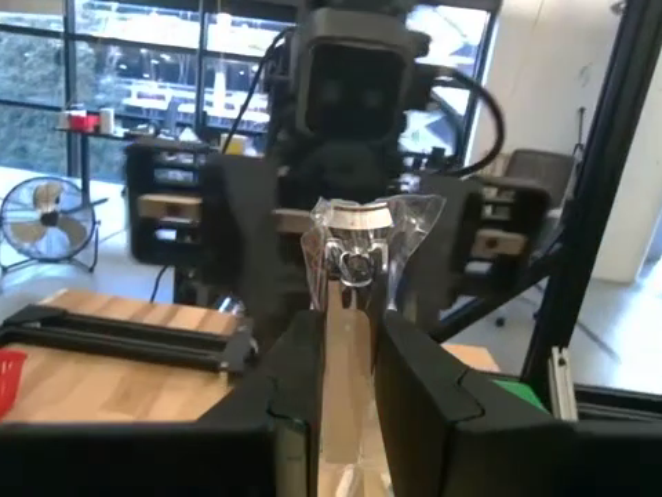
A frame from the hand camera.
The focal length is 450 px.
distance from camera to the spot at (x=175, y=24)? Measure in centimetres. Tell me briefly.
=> The distance between the lens and the spot at (x=175, y=24) is 403 centimetres.
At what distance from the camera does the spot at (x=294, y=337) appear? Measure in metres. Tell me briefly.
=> From the lens, the spot at (x=294, y=337) is about 0.09 metres away.
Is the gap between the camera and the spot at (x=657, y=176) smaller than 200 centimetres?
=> no
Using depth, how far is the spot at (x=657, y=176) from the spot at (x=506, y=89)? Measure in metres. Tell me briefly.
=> Between the spot at (x=657, y=176) and the spot at (x=506, y=89), the distance is 1.39 metres.
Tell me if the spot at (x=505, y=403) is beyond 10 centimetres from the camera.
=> no
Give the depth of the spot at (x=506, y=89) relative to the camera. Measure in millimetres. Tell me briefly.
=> The z-distance from the camera to the spot at (x=506, y=89) is 3834 millimetres.
